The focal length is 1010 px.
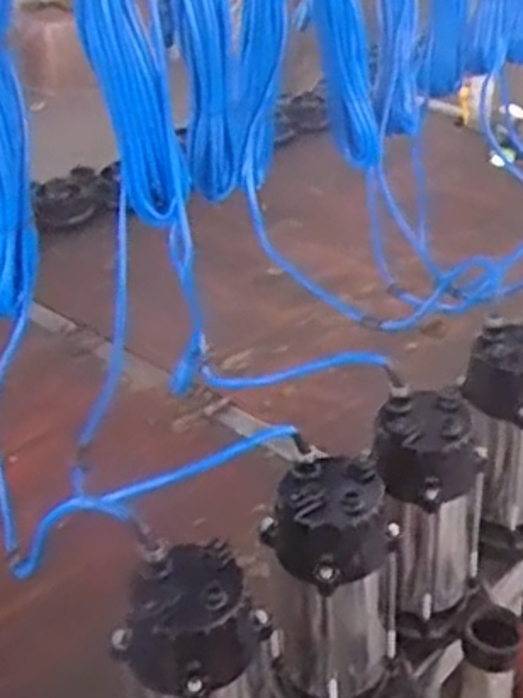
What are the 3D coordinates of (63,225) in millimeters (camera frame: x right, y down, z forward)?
(-338, -213, 1728)

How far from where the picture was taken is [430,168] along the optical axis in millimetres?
1929

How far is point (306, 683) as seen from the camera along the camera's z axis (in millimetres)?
904

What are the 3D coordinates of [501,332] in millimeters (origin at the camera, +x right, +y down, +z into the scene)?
(232, -17, 966)

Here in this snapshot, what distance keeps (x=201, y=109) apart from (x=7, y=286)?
25.7 cm

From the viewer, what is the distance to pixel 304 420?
131.3 cm

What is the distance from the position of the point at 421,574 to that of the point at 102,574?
1.083 ft

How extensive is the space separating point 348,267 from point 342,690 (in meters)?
0.913

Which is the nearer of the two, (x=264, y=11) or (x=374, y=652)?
(x=374, y=652)

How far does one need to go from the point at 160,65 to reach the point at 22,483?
537 mm

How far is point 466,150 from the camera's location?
1.919m

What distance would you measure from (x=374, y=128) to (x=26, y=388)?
1.701 ft

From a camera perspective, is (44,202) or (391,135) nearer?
(391,135)

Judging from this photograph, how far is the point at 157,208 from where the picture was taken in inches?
38.10

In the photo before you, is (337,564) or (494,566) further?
(494,566)

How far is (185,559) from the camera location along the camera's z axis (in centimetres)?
75.4

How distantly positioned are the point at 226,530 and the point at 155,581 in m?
0.383

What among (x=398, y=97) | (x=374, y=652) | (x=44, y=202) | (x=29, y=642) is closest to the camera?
(x=374, y=652)

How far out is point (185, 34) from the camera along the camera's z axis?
938 mm

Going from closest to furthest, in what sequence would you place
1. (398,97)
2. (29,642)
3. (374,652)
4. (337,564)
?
1. (337,564)
2. (374,652)
3. (29,642)
4. (398,97)

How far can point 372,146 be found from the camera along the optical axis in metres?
1.188

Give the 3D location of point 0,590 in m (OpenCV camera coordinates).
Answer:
(-0.260, 0.240, 1.039)

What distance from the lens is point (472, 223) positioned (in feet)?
6.414
